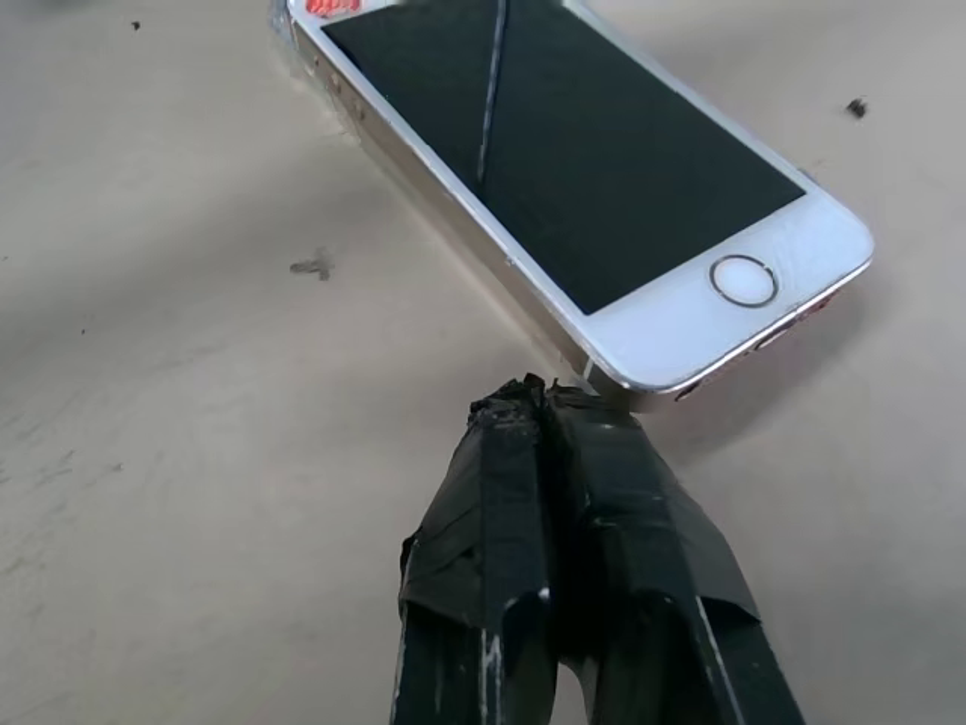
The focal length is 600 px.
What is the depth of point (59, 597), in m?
0.099
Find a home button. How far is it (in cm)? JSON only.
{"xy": [746, 280], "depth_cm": 10.4}
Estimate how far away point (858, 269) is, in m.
0.107
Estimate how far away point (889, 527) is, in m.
0.098
